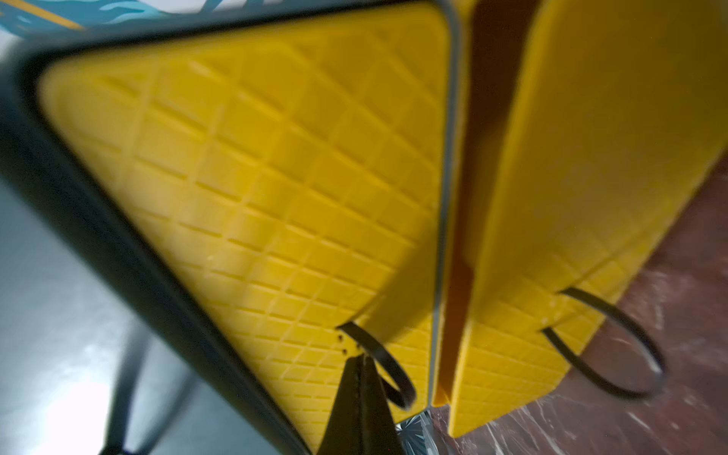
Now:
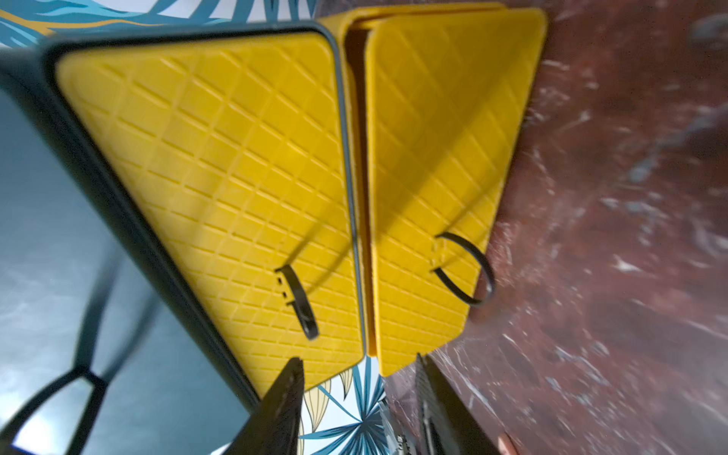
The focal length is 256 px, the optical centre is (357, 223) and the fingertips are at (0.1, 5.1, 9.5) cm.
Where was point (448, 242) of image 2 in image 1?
[571, 299]
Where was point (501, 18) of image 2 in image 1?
out of view
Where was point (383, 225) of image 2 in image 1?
[493, 286]
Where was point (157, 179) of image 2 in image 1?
[191, 234]
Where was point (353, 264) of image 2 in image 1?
[432, 315]
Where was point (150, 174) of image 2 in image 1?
[182, 228]
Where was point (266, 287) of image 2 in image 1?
[324, 345]
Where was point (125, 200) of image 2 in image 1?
[152, 262]
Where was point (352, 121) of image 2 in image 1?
[461, 141]
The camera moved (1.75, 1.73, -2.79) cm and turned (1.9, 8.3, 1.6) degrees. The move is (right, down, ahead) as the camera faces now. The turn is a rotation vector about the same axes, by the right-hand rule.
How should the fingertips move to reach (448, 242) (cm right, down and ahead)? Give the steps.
Same point in image 1: (571, 299)
Lens distortion: small
Without the rotation = (571, 299) rotated by (-1.9, -8.3, -1.6) degrees = (518, 295)
Shift in x = 518 - 448 = 70 px
Pixels from centre = 518 - 357 = 161 px
Depth = (focal length * move right - pixels from centre * move ahead) / shift = (256 * 1.75 - 161 * (-2.79)) / 70 = (448 - (-449.19)) / 70 = 897.19 / 70 = 12.8 cm
Right of the camera = (x - centre x) * depth / focal length = (448 - 357) * 12.8 / 256 = 4.5 cm
Down from the camera = (y - centre y) * depth / focal length = (242 - 223) * 12.8 / 256 = 1.0 cm
From the fingertips = (right, down, depth) - fingertips = (4.5, 1.0, 12.8) - (0.1, 5.1, 9.5) = (4.4, -4.1, 3.3) cm
Between the fingers? no
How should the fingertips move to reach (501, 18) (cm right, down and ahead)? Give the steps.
Same point in image 1: out of view, so can't triangulate
Estimated depth ≈ 8.2 cm
Right of the camera ≈ 4.6 cm
Down from the camera ≈ -6.1 cm
From the fingertips = (right, down, depth) - fingertips = (4.6, -6.1, 8.2) - (0.1, 5.1, 9.5) = (4.5, -11.2, -1.3) cm
Between the fingers? no
